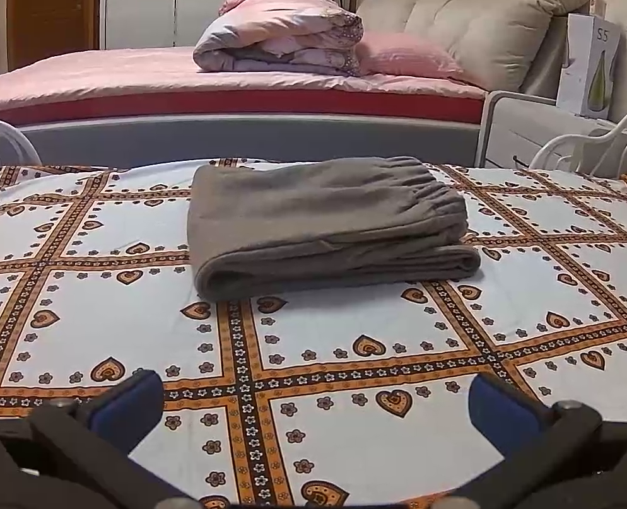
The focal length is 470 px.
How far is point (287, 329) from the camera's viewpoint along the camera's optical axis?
377 mm

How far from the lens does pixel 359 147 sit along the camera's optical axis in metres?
1.353

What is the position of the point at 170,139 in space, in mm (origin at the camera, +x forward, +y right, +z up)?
(1224, -391, 317)

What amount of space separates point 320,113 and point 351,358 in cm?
110.7

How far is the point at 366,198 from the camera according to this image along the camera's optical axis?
0.518 meters

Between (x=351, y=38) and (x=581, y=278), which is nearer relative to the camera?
(x=581, y=278)

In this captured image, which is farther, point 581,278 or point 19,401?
point 581,278

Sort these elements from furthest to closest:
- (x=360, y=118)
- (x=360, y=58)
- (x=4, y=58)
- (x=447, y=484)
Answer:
1. (x=4, y=58)
2. (x=360, y=58)
3. (x=360, y=118)
4. (x=447, y=484)

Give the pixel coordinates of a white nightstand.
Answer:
(539,134)

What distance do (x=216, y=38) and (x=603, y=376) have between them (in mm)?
1380

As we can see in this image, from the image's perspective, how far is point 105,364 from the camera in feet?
1.057

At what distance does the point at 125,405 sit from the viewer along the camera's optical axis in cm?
11.0

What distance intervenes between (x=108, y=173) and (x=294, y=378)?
0.515 metres

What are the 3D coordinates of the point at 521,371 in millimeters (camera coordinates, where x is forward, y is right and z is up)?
(347, 168, -94)

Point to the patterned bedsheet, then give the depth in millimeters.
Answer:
[15,291], 388 millimeters

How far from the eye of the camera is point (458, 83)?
1514 mm

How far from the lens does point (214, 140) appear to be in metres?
1.253

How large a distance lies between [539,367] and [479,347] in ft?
0.182

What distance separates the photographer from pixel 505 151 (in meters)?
1.329
